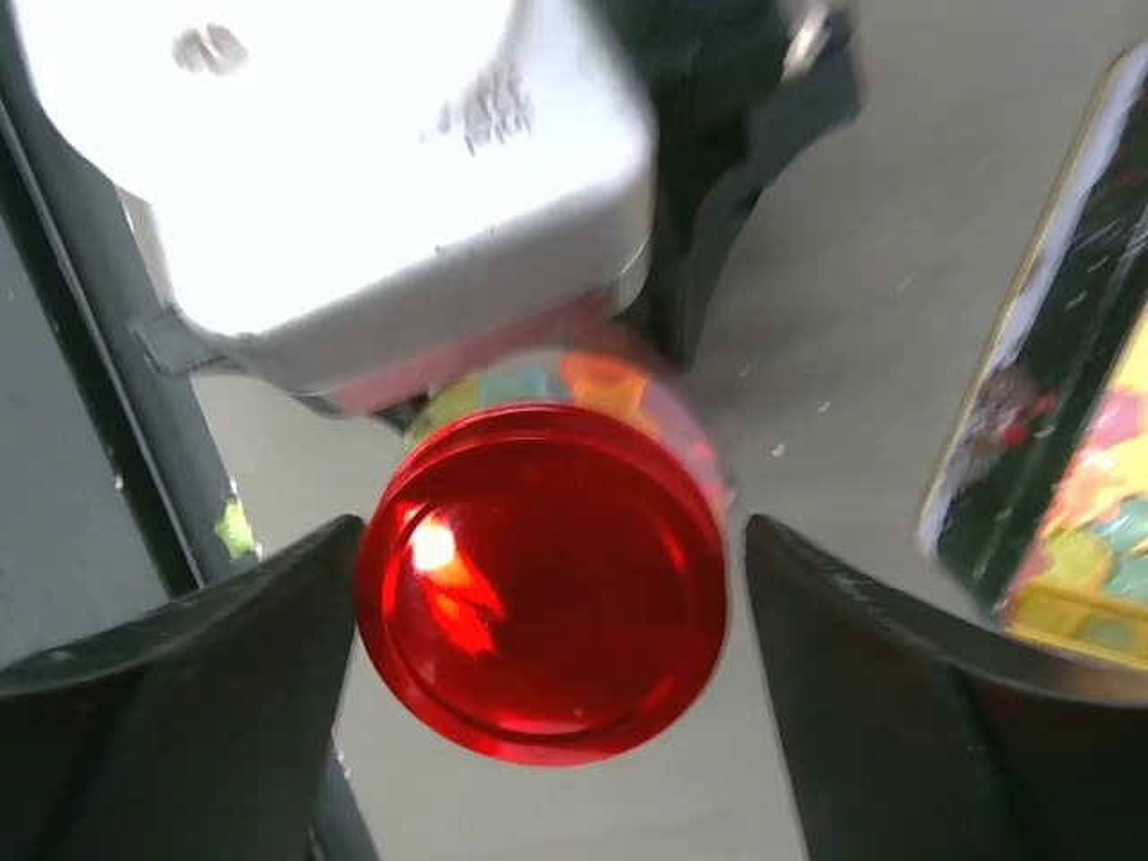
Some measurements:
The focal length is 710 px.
**Measured side to side, is the red round lid near (x=540, y=591) larger than 130 millimeters? Reply YES or NO.**
NO

**From where this photo was taken, how far away is the red round lid near (x=540, y=591) in mm? Tell me briefly.**
120 millimeters, roughly.

